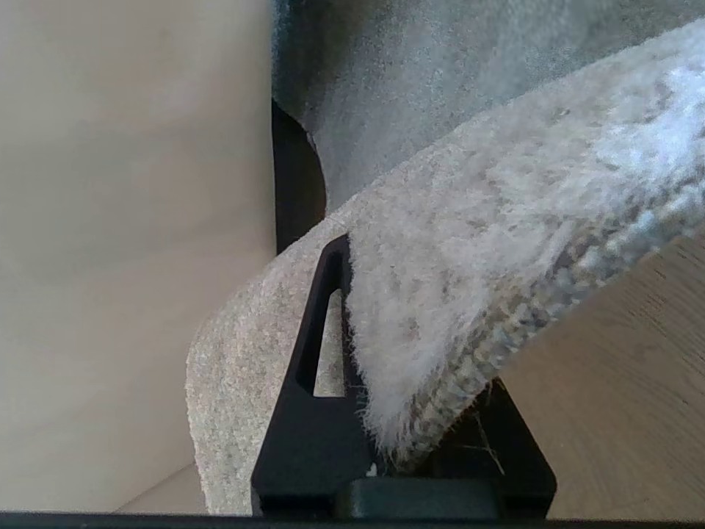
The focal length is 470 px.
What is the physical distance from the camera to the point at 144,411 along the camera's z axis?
47.8cm

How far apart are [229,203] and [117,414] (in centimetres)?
26.4

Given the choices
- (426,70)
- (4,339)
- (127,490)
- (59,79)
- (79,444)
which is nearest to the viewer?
(59,79)

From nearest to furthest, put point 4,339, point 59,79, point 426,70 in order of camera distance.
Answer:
point 59,79 < point 4,339 < point 426,70

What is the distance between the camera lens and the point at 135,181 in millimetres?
271

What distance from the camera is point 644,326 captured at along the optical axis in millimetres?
301

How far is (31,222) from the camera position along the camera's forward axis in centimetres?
24.7

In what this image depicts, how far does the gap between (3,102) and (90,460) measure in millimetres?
416

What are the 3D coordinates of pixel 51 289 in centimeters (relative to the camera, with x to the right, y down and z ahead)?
(-18.9, 1.6, 29.0)

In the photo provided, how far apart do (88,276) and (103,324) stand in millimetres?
57

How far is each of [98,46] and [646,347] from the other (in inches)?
13.84

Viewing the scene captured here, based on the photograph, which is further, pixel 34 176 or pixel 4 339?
pixel 4 339

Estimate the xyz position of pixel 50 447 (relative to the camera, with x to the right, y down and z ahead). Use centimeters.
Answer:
(-27.4, 16.6, 41.7)

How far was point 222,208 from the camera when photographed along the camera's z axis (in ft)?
1.09

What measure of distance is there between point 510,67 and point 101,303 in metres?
0.31

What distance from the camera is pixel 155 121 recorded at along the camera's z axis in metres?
0.25

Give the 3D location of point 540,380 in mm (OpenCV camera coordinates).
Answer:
(162, 100, 411)

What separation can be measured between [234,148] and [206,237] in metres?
0.08

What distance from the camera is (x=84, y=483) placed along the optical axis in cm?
51.3

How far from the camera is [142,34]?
21.5cm

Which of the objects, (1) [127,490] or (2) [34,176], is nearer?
(2) [34,176]

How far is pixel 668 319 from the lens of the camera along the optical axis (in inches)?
11.27

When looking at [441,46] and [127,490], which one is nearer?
[441,46]
